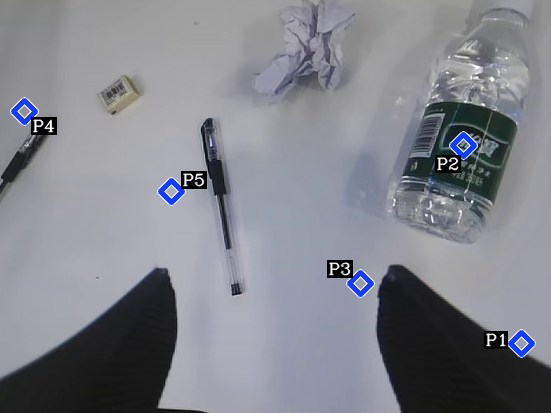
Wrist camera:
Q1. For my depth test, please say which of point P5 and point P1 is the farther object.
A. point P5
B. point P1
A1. A

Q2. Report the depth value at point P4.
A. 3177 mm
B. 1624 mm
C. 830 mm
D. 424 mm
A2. D

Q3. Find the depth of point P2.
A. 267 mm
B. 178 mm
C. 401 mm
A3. A

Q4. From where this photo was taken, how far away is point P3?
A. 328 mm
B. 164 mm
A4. A

